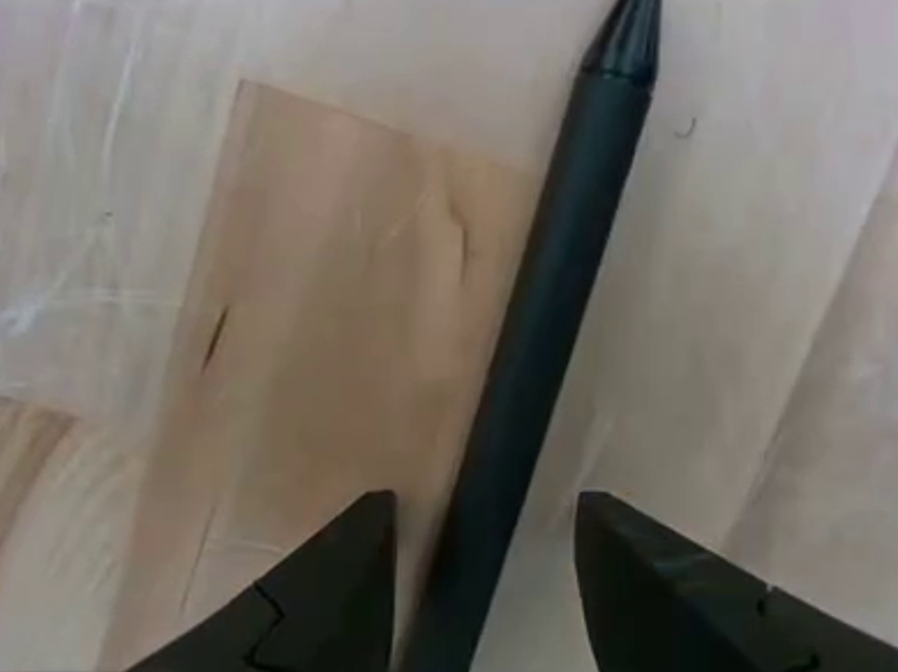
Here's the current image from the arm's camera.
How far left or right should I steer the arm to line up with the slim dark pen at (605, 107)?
1.2 centimetres right.
